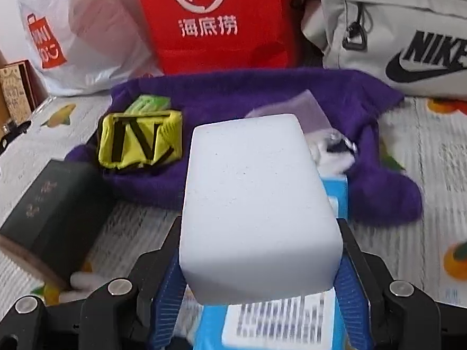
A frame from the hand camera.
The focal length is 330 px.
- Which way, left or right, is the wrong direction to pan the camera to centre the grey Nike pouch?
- Left.
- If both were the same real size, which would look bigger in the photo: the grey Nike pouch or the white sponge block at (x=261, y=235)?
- The white sponge block.
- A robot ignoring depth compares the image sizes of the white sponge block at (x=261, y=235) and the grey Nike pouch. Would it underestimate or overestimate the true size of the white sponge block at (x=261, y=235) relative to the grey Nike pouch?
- Overestimate.
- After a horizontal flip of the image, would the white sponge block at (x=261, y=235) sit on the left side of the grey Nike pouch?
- No.
